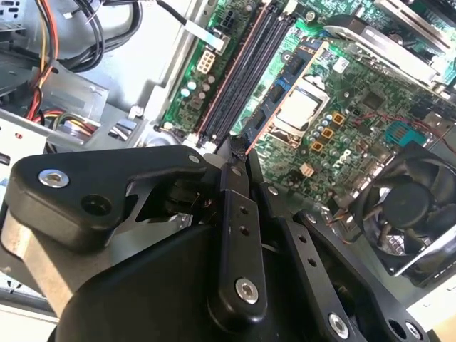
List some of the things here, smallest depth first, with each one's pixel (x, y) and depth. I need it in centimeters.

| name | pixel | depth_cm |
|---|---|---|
| black cooling fan | [411, 204] | 23.8 |
| black cable bundle | [92, 57] | 26.0 |
| green computer motherboard | [340, 151] | 32.4 |

